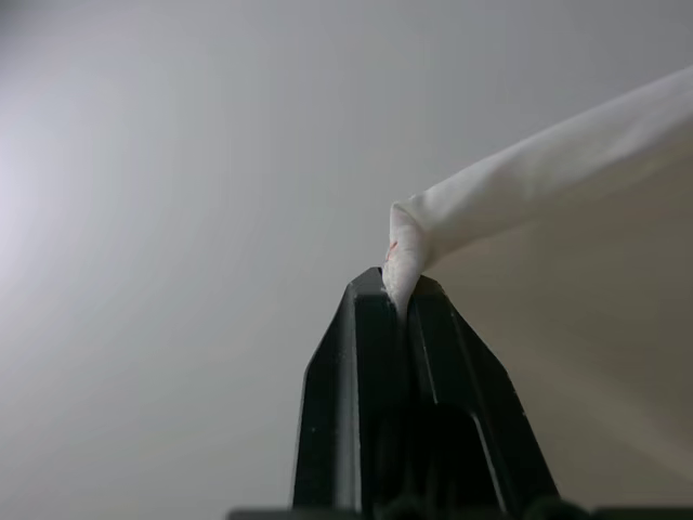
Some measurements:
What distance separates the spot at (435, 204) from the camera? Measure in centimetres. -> About 8.6 centimetres.
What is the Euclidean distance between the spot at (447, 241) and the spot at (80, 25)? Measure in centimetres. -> My estimate is 103.4 centimetres.
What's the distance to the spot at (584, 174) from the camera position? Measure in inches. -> About 3.4 inches.
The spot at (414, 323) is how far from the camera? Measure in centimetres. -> 7.1 centimetres from the camera.
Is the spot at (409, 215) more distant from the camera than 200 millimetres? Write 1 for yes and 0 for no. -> 0
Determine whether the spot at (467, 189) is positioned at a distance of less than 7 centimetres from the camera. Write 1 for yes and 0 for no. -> 0
